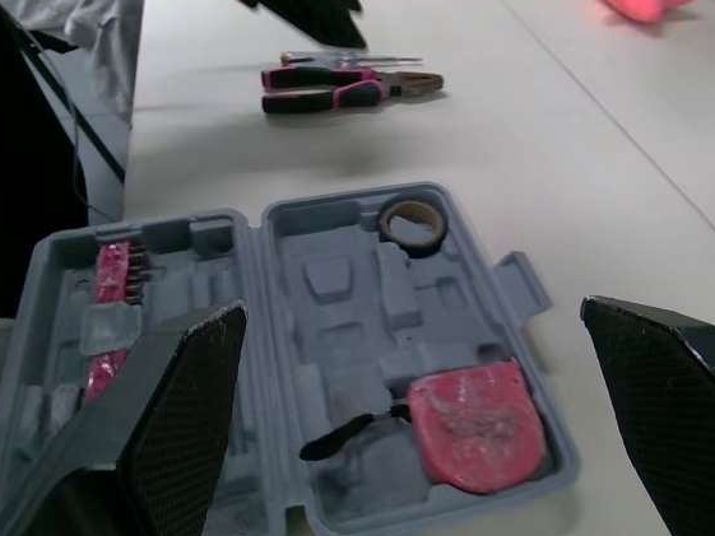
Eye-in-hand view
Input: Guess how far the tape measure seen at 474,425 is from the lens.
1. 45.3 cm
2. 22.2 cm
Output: 2.
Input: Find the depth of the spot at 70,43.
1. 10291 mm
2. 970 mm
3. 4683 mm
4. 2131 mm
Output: 2.
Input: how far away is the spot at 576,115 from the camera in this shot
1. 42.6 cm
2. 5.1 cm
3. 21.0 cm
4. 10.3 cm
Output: 1.
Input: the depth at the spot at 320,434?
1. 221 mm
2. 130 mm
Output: 1.
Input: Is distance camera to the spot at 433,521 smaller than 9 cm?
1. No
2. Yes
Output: 1.
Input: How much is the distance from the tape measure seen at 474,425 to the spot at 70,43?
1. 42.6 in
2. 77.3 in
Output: 1.
